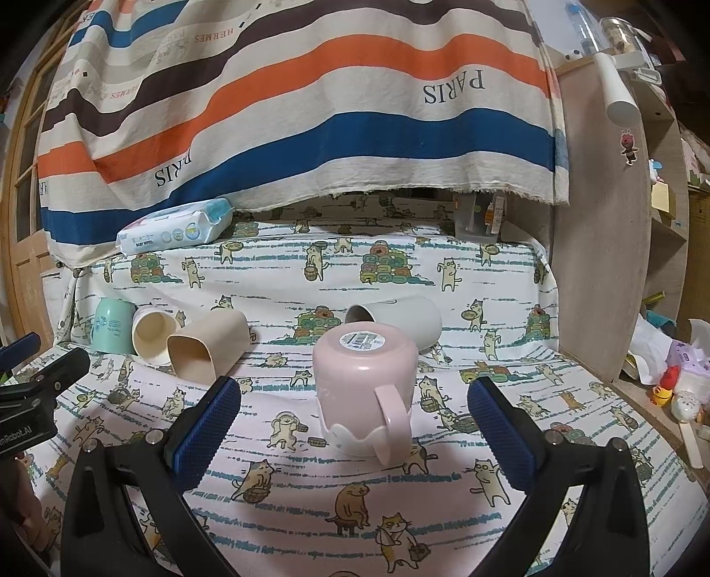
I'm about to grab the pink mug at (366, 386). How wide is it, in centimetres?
7.3

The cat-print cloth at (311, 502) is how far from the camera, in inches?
5.9

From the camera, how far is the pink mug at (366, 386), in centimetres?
17.7

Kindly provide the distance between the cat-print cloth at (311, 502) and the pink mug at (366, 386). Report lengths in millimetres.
95

